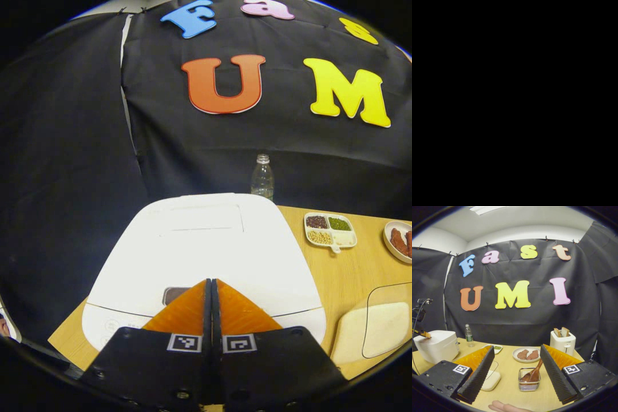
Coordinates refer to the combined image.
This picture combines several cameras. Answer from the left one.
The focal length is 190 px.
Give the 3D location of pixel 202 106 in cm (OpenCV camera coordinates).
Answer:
(-2.1, -41.8, 58.3)

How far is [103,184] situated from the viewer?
653mm

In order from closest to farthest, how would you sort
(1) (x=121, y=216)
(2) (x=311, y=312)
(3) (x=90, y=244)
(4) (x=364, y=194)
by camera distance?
(2) (x=311, y=312)
(4) (x=364, y=194)
(3) (x=90, y=244)
(1) (x=121, y=216)

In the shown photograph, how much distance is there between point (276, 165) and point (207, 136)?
280 millimetres

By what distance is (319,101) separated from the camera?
436 millimetres

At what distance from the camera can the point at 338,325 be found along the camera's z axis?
0.182 meters

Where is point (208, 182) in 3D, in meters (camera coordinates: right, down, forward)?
(0.010, -0.106, 0.730)

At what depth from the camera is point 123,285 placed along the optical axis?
169mm

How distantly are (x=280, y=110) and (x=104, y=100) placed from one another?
670 mm

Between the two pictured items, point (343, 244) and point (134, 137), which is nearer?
point (343, 244)

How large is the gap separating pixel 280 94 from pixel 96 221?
0.884 meters

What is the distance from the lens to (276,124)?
541 millimetres

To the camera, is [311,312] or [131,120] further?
[131,120]

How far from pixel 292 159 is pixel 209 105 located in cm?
37.5

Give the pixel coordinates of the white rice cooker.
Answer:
(202, 251)

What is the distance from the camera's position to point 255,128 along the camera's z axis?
0.574 m

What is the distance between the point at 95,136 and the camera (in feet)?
1.857

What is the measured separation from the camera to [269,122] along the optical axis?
0.547 meters
